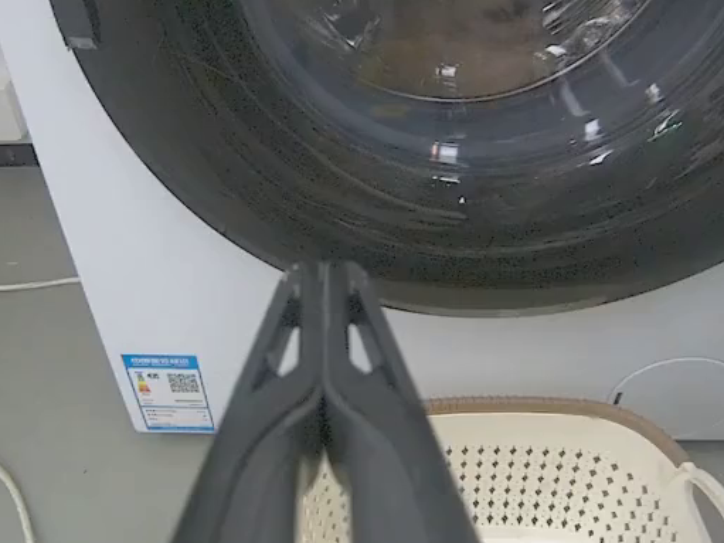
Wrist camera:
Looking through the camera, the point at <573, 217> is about 0.441 m away.
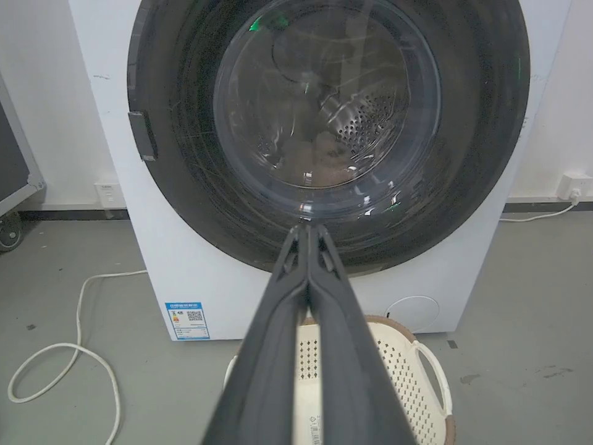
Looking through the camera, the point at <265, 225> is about 0.465 m away.
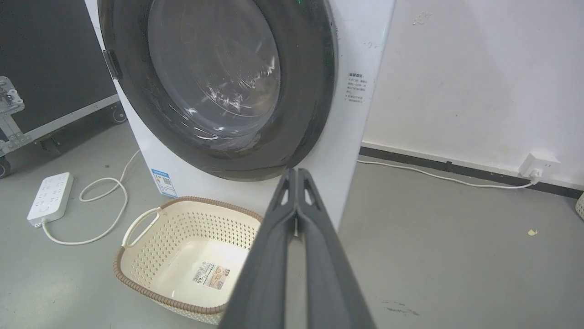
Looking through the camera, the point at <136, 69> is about 0.471 m away.
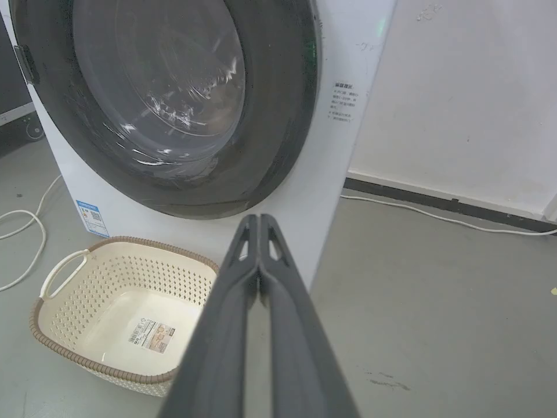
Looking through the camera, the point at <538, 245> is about 0.927 m away.
